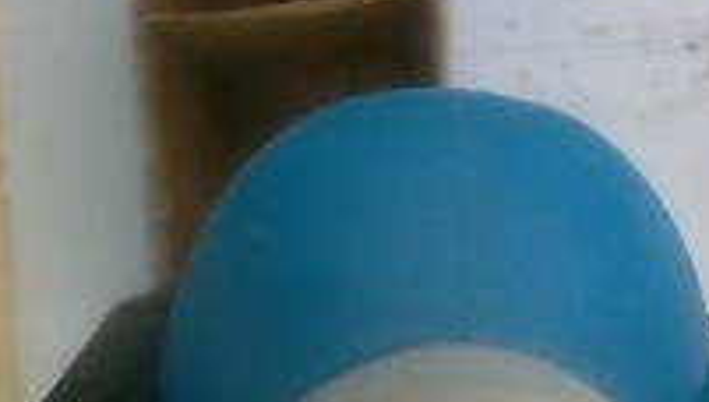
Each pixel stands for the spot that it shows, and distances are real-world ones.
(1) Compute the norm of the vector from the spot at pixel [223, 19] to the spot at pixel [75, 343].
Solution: 24.4 cm
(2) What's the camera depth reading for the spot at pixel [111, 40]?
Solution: 42.1 cm
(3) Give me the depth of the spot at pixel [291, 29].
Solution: 28.2 cm
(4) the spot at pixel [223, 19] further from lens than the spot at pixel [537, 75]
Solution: No
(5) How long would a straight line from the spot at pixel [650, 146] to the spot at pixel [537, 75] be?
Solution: 7.1 cm
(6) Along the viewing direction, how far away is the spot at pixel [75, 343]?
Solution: 42.3 cm
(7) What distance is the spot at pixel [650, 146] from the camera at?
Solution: 41.7 cm
